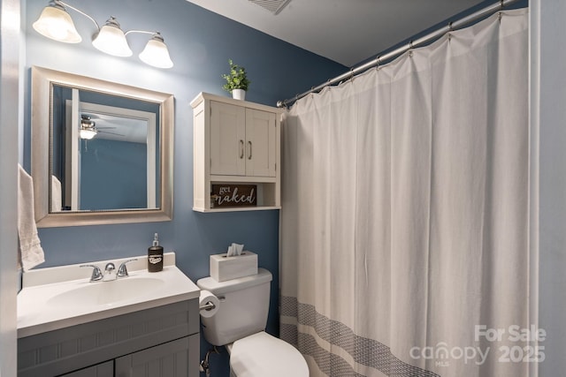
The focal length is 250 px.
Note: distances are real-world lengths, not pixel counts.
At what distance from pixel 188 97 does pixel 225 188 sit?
0.60 meters

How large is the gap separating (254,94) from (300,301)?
4.87 feet

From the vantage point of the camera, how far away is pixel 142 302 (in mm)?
991

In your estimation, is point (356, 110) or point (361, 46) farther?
point (361, 46)

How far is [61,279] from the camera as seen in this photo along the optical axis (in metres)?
1.19

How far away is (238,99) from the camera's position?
1550 millimetres

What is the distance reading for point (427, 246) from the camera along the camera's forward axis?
3.54 ft

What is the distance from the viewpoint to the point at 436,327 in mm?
1057

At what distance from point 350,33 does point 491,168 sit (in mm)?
1454

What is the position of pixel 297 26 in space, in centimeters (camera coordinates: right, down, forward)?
(10, -114, 178)

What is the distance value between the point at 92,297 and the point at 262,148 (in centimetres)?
117

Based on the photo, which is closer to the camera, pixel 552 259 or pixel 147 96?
pixel 552 259

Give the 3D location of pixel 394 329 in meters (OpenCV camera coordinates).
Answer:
(0.51, 0.65, 1.16)

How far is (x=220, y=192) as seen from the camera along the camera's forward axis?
164cm

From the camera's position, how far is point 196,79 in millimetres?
1562

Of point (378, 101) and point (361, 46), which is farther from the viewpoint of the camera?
point (361, 46)

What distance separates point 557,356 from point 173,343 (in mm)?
1182

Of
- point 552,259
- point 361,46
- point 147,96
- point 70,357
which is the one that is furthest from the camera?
point 361,46

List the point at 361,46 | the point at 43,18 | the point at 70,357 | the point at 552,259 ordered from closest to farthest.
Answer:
the point at 552,259 → the point at 70,357 → the point at 43,18 → the point at 361,46

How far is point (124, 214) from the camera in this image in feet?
4.41

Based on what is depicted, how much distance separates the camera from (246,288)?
1525mm

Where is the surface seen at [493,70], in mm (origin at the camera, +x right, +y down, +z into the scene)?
(761, -428, 912)

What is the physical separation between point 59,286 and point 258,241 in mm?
1079
